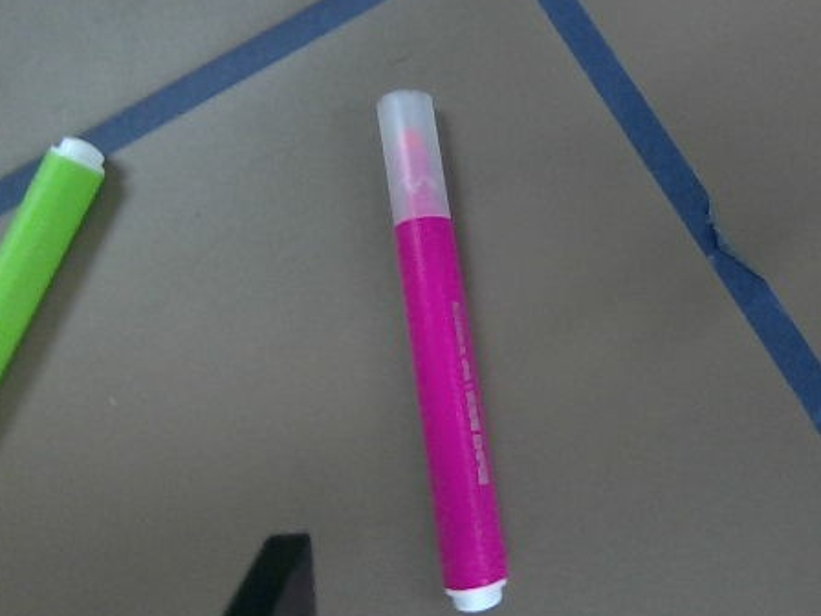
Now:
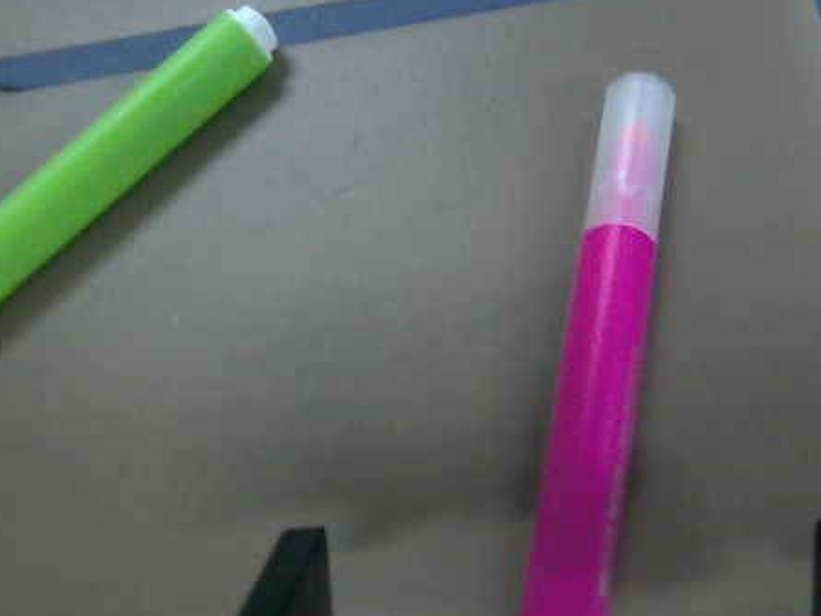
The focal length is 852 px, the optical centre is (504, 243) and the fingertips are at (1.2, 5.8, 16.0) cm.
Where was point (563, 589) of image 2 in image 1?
[455, 490]
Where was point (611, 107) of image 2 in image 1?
[384, 122]
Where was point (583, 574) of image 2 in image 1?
[465, 475]
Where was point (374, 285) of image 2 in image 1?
[253, 322]
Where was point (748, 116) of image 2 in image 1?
[493, 88]
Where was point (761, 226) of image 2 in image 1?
[526, 173]
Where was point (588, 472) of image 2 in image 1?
[447, 407]
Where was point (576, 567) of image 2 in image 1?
[459, 472]
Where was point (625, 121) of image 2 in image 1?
[398, 131]
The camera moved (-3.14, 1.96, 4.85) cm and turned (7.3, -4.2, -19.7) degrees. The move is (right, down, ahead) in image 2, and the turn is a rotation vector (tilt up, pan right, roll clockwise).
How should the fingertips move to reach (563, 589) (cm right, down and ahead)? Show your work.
Same point in image 1: (455, 490)
Lens distortion: small
Without the rotation = (455, 490) rotated by (-7.3, 4.2, 19.7) degrees = (413, 587)
Parallax in x = 413 - 563 = -150 px
Pixels from centre = 413 - 504 = -91 px
Depth = (focal length × move right - pixels from centre × move ahead) / parallax = (852 × (-3.14) - (-91) × 4.85) / (-150) = (-2675.28 - (-441.35)) / (-150) = -2233.93 / (-150) = 14.9 cm
Right of the camera = (x - centre x) × depth / focal length = (563 - 504) × 14.9 / 852 = 1.0 cm
Down from the camera = (y - centre y) × depth / focal length = (589 - 243) × 14.9 / 852 = 6.1 cm
From the fingertips = (right, down, depth) - fingertips = (1.0, 6.1, 14.9) - (1.2, 5.8, 16.0) = (-0.2, 0.3, -1.1) cm
Between the fingers? yes
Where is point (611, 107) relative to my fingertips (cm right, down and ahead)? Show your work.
Same point in image 1: (384, 122)
Lens distortion: small
Without the rotation = (384, 122) rotated by (-7.3, 4.2, 19.7) degrees = (476, 208)
Parallax in x = 476 - 611 = -135 px
Pixels from centre = 476 - 504 = -28 px
Depth = (focal length × move right - pixels from centre × move ahead) / parallax = (852 × (-3.14) - (-28) × 4.85) / (-135) = (-2675.28 - (-135.8)) / (-135) = -2539.48 / (-135) = 18.8 cm
Right of the camera = (x - centre x) × depth / focal length = (611 - 504) × 18.8 / 852 = 2.4 cm
Down from the camera = (y - centre y) × depth / focal length = (107 - 243) × 18.8 / 852 = -3.0 cm
From the fingertips = (right, down, depth) - fingertips = (2.4, -3.0, 18.8) - (1.2, 5.8, 16.0) = (1.2, -8.8, 2.8) cm
Between the fingers? no
